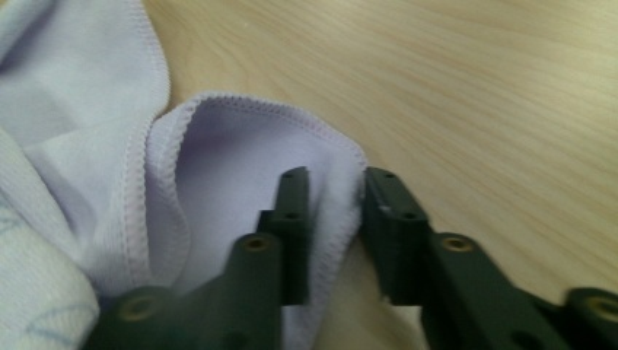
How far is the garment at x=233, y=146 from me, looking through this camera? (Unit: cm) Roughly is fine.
12 cm, roughly.
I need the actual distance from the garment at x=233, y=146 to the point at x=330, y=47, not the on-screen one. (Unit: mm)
About 71 mm, straight-line.
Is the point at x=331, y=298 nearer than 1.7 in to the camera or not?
no
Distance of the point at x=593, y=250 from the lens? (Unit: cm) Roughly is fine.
The depth is 10 cm.
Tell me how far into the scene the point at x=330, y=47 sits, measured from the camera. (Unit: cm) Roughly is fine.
The point at x=330, y=47 sits about 15 cm away.
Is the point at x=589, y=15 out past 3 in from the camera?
yes
